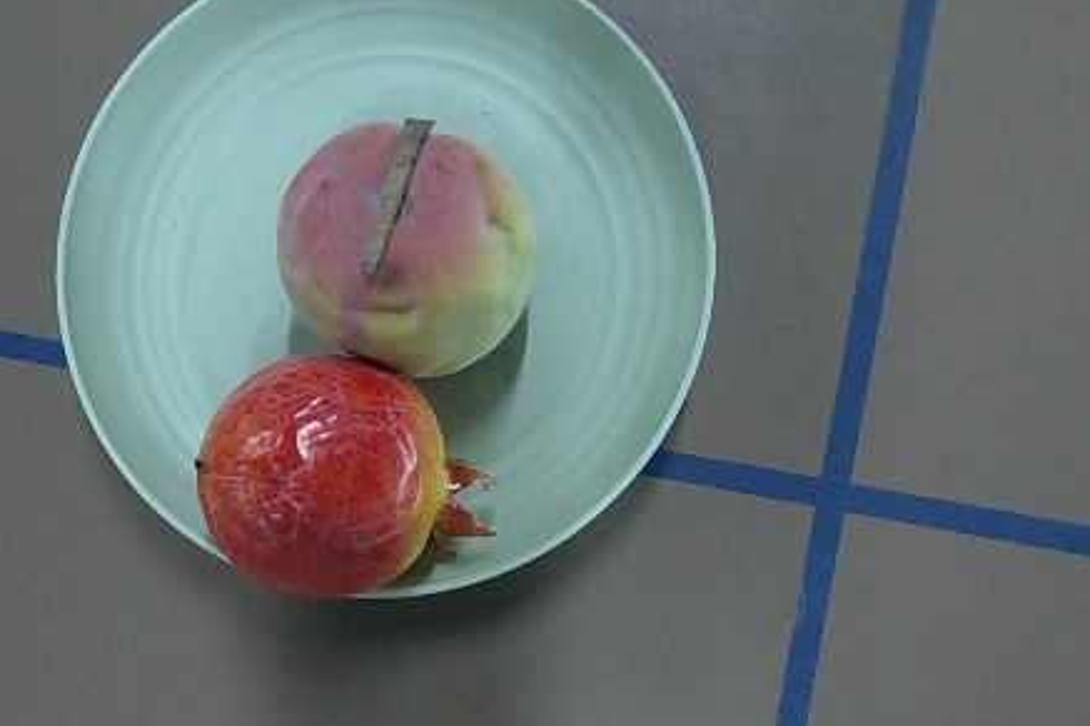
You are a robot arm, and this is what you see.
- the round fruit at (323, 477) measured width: 8 cm
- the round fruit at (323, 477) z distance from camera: 35 cm
